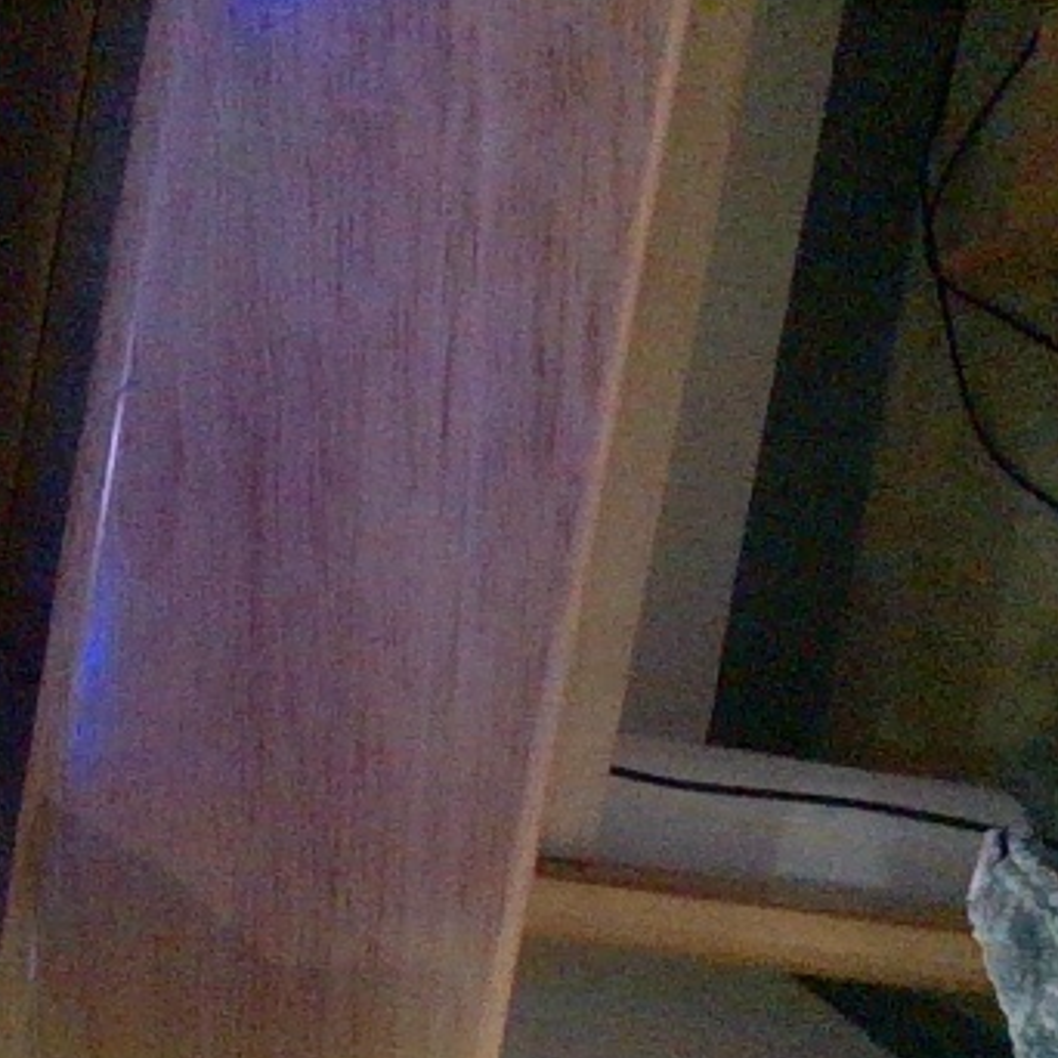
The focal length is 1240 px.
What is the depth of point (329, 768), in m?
0.11
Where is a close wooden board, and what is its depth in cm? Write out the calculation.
Pixel: (416, 47)
Endpoints: (81, 458), (590, 543)
Size in the image = √((590 − 81)² + (543 − 458)²) = 516 px
Real size ≈ 4.3 cm
Distance from the camera = focal length × real size / size in the image = 1240 × 4.3 / 516 = 10.3 cm
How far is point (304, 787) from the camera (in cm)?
10.6
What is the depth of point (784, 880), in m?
0.66
